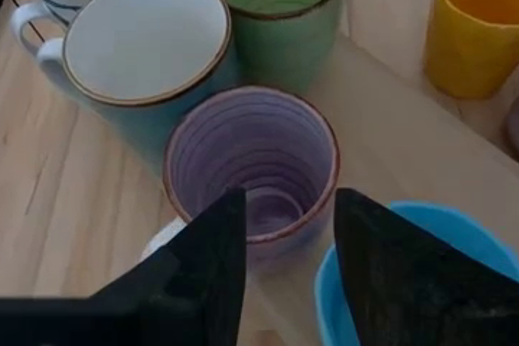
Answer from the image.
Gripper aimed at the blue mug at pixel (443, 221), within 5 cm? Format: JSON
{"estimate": false}

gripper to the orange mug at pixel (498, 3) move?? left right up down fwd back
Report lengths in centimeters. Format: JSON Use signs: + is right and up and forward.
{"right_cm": 19.1, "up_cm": 2.5, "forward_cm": 30.5}

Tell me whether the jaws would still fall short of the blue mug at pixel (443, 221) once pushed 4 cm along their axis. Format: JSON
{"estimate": true}

